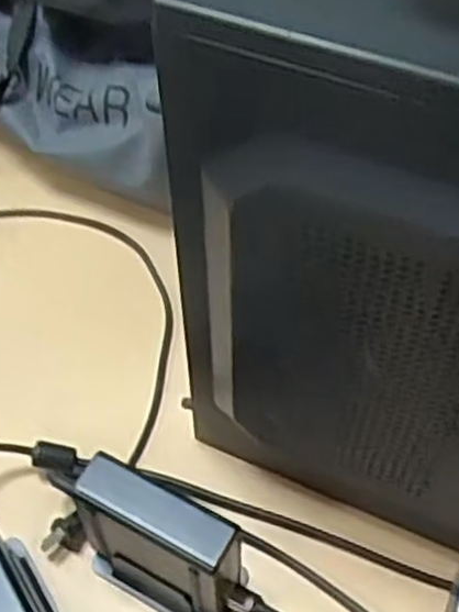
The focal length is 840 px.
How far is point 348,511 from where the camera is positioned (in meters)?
0.635

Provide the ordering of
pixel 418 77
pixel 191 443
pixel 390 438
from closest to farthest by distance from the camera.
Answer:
1. pixel 418 77
2. pixel 390 438
3. pixel 191 443

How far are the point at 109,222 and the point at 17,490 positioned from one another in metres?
0.285

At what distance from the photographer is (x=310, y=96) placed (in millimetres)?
345

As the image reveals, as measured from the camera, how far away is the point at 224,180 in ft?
1.309

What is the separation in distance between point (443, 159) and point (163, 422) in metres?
0.390

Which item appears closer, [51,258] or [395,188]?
[395,188]

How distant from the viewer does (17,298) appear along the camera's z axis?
0.771m

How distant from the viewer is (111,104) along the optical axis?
764mm

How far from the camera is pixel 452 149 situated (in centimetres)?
33.4

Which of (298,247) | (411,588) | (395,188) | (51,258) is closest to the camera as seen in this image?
(395,188)

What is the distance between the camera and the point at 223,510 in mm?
639

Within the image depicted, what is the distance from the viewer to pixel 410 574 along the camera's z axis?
2.001 feet

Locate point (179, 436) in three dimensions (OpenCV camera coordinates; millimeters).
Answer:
(-40, 104, 666)

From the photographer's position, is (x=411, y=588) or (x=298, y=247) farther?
(x=411, y=588)

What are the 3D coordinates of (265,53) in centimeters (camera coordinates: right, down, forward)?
(1.4, -10.2, 34.0)

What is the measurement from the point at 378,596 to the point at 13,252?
44.7 centimetres

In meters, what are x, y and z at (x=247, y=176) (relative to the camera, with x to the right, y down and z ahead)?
(0.008, -0.060, 0.391)

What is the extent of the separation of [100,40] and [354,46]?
55.0 cm

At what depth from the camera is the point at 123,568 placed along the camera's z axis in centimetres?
59.2

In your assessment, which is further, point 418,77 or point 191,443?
point 191,443

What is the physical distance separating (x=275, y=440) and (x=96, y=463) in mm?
134

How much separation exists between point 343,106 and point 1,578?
1.122ft
